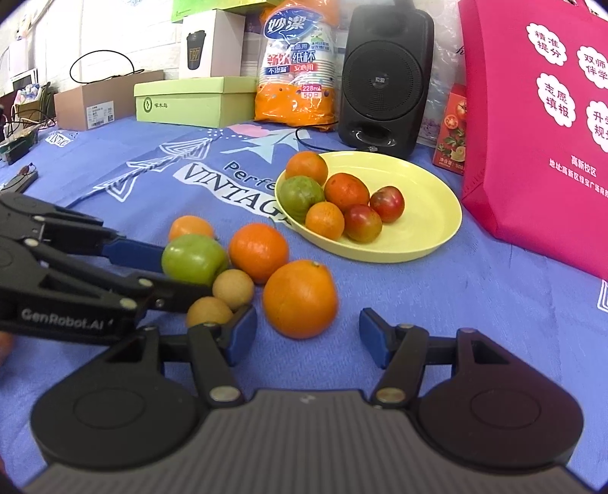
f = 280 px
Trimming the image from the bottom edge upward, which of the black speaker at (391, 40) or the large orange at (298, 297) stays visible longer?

the black speaker

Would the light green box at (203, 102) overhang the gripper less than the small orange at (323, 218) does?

no

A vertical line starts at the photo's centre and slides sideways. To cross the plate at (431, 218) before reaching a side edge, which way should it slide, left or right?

right

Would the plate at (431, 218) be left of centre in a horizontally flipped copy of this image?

yes

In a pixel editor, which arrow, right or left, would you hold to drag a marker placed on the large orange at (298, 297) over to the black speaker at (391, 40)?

right

